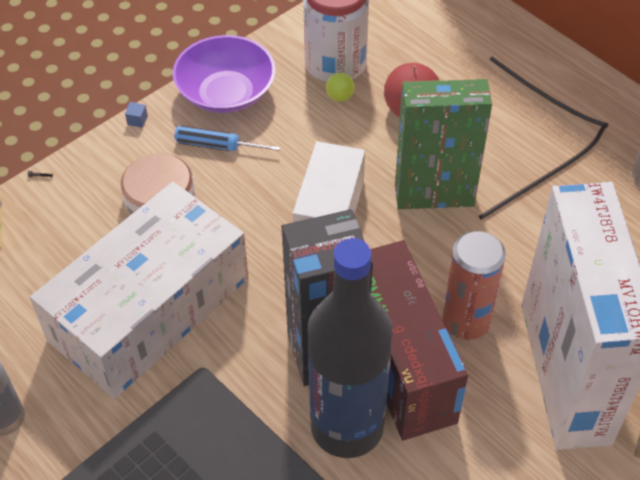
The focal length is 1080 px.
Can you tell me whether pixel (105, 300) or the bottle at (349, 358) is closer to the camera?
bottle at (349, 358)
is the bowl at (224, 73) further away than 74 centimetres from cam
Yep.
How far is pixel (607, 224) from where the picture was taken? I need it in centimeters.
100.4
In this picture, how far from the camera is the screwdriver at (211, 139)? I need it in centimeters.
132.5
